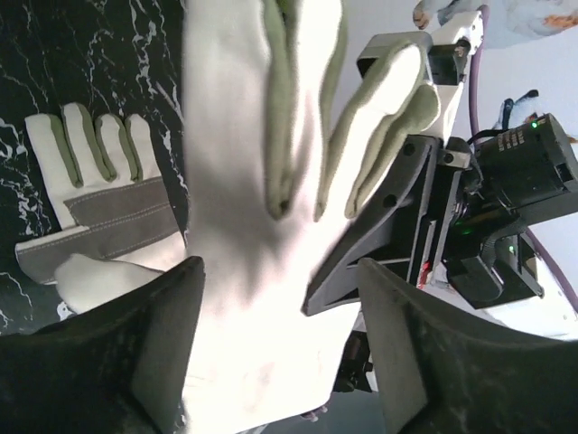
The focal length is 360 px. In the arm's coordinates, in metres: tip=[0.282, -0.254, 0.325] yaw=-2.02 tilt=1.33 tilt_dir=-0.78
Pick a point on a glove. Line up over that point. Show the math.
Glove: pixel (101, 174)
Going straight down, the gripper lands at: (253, 268)
Gap right in the picture ≈ 0.047 m (measured in the arm's xy plane; from this camera angle, the point appears left of the landing spot)
Gap up in the picture ≈ 0.140 m
Picture right, in the arm's axes = (cos(yaw), sin(yaw)) = (cos(-2.02), sin(-2.02)) = (-0.434, -0.901)
Picture up, in the arm's axes = (-sin(yaw), cos(yaw)) = (0.901, -0.434)
Move = gap right × picture right + gap up × picture up = 0.047 × (-0.434, -0.901) + 0.140 × (0.901, -0.434) = (0.106, -0.103) m
Goal = tip + move = (0.282, -0.254) + (0.106, -0.103) = (0.388, -0.357) m
Length of the move = √(0.106² + (-0.103)²) = 0.148 m
Already lined up (within 0.02 m)? 0.148 ≥ 0.02, so no
